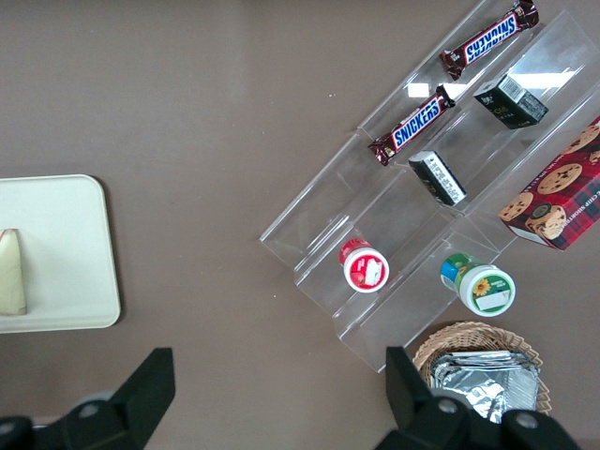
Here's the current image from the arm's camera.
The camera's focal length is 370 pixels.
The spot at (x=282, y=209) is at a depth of 60.4 centimetres.
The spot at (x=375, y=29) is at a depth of 55.9 centimetres.
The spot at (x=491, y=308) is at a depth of 39.2 centimetres.
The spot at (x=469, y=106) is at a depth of 56.2 centimetres.
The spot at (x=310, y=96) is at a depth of 57.4 centimetres.
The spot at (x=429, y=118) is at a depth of 48.3 centimetres.
